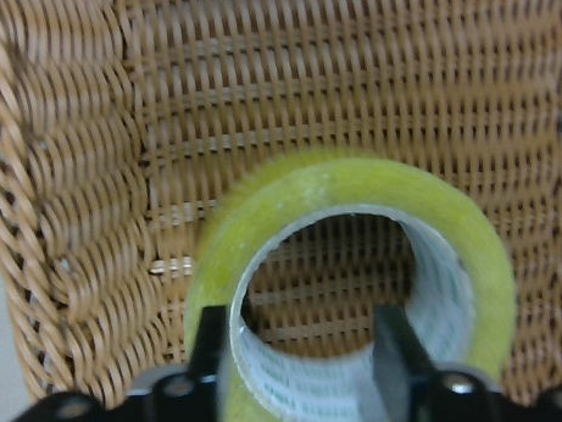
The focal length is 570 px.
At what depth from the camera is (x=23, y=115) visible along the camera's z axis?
163mm

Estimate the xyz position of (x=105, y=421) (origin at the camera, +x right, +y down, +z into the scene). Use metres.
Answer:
(-0.033, 0.039, 0.106)

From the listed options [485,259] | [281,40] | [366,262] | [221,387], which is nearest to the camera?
[221,387]

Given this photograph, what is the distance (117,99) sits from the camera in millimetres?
210

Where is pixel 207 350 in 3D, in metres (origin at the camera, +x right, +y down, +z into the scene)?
(-0.016, 0.031, 0.127)

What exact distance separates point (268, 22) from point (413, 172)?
0.086 meters

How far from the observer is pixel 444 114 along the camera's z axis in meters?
0.226

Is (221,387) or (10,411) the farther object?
(10,411)

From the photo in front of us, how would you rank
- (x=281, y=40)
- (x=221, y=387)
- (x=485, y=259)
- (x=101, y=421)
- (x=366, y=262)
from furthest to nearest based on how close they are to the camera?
(x=366, y=262), (x=281, y=40), (x=485, y=259), (x=221, y=387), (x=101, y=421)

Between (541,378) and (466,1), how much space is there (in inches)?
6.32

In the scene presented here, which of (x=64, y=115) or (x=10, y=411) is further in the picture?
(x=10, y=411)

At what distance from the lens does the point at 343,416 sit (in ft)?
0.657

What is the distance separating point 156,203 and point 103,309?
5.0 cm

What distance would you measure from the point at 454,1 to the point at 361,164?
0.296ft

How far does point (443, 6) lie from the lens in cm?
21.9

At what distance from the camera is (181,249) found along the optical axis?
231 mm

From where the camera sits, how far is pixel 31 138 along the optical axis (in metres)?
0.165

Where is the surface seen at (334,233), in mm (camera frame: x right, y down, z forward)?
(22, 9, 237)

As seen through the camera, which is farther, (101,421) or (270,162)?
(270,162)

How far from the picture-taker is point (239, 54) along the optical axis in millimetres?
218

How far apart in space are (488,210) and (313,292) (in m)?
0.078

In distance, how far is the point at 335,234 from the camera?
0.237 meters

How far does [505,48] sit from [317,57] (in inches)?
2.81
